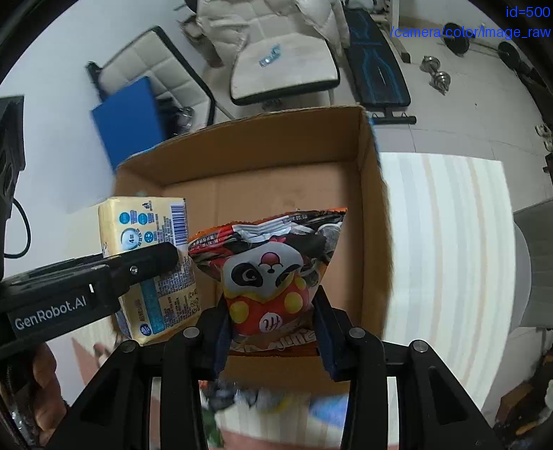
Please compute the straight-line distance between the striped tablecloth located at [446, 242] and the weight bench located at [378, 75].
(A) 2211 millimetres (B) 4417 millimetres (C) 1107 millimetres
(C)
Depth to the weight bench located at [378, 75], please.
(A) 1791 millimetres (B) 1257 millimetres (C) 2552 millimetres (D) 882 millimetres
(D)
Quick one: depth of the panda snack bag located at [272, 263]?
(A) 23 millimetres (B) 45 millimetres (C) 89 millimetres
(C)
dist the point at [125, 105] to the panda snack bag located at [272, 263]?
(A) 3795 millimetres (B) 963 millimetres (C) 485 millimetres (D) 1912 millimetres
(B)
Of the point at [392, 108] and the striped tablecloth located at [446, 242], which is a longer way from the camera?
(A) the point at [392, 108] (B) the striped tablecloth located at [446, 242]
(A)
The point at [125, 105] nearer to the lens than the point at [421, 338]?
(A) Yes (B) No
(B)
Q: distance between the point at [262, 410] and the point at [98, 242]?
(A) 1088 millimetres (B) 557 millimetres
(B)
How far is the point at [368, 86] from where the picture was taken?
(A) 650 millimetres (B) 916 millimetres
(B)
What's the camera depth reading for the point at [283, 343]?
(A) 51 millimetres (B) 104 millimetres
(B)
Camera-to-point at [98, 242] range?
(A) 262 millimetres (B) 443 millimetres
(B)
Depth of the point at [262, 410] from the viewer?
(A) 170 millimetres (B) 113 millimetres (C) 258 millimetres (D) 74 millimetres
(C)
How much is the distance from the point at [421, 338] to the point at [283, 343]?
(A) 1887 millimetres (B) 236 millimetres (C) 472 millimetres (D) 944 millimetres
(B)
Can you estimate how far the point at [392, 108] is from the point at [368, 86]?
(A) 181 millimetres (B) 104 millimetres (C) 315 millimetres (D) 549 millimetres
(A)
